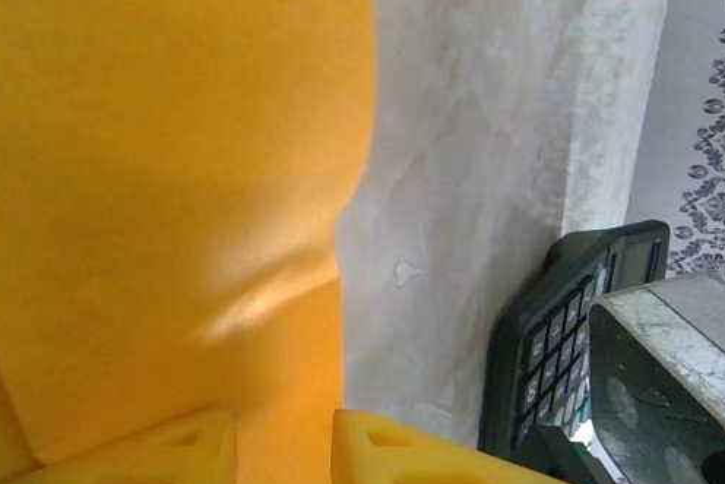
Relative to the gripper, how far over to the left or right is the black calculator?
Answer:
10.3cm right
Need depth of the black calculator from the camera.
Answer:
23.0cm
